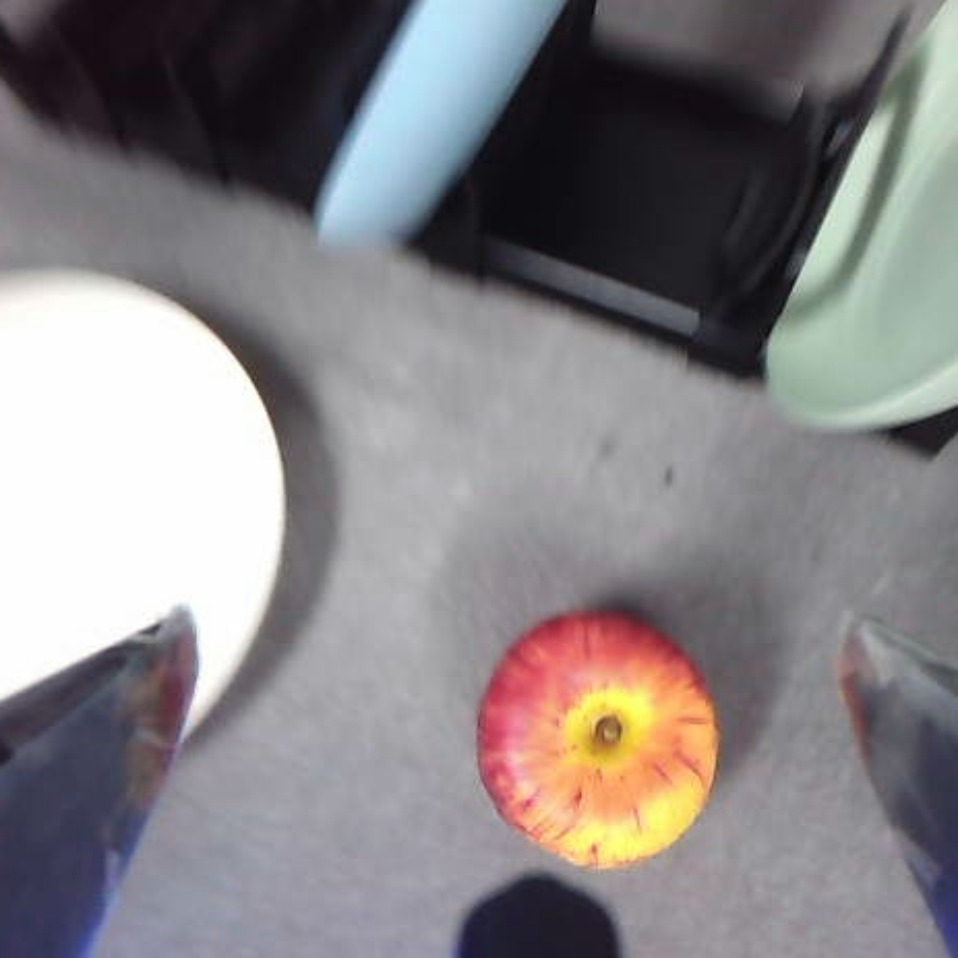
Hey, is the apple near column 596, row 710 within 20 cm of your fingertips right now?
yep

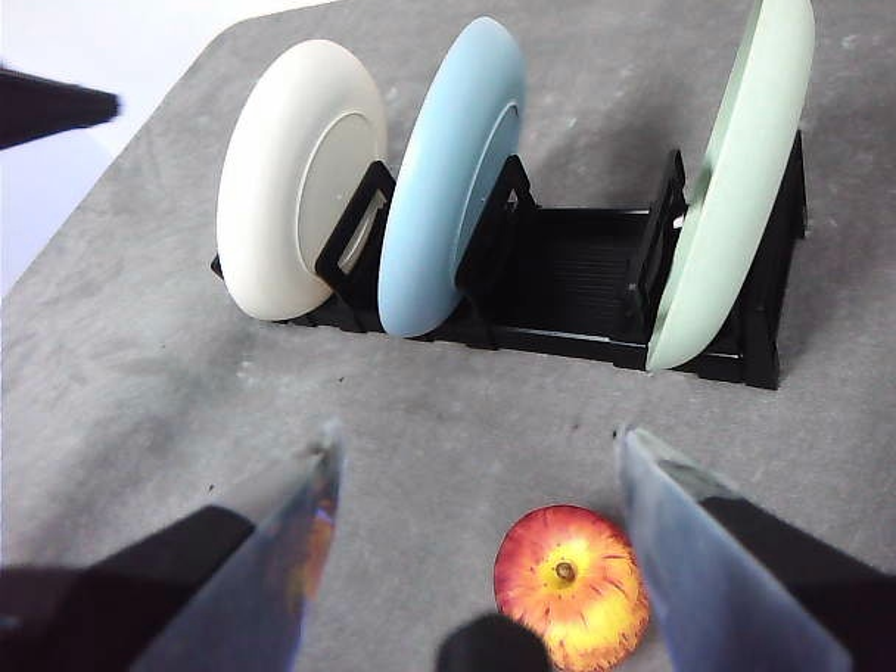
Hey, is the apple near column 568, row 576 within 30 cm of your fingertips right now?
yep

